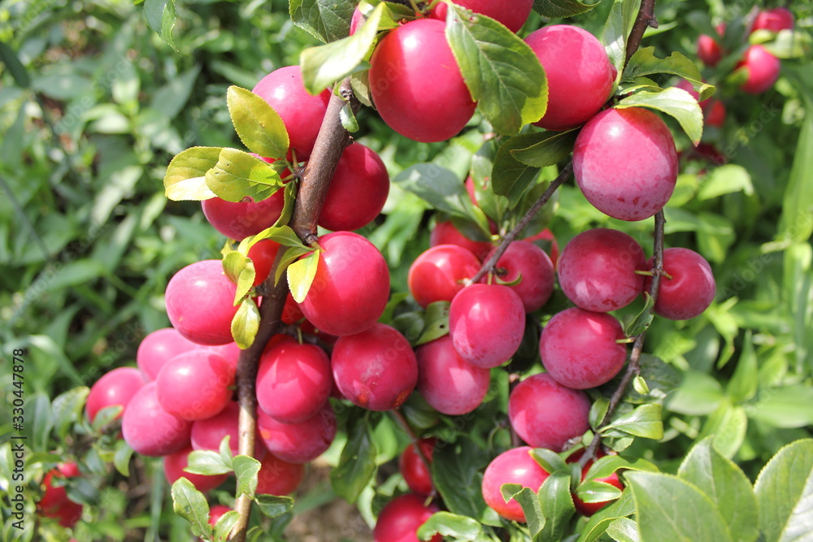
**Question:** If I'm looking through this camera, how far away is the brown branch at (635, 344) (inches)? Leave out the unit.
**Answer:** 10.9

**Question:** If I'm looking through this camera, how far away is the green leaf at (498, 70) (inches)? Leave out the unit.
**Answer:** 8.5

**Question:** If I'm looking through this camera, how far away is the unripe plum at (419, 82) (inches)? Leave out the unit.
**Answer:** 8.4

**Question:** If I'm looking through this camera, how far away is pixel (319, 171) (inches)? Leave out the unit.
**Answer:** 9.7

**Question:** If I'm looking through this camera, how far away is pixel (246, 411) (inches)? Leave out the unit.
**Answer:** 11.7

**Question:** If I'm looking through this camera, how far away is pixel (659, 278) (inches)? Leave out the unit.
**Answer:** 10.7

